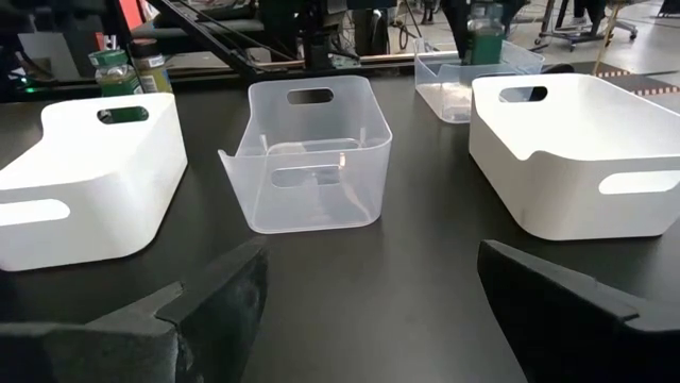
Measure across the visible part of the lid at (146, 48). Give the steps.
True span ≈ 4.5 cm
Endpoints: (130, 48), (158, 48)
Span in pixels = 158 − 130 = 28 px
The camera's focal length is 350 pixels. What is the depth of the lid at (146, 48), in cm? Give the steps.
Distance from the camera = focal length × true span ÷ span in pixels = 350 × 4.5 ÷ 28 = 56.2 cm
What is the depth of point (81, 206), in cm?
26.2
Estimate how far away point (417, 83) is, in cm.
61.6
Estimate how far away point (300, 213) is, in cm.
29.9
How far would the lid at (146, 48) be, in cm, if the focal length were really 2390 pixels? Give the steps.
Distance from the camera = focal length × true span ÷ span in pixels = 2390 × 4.5 ÷ 28 = 384.1 cm
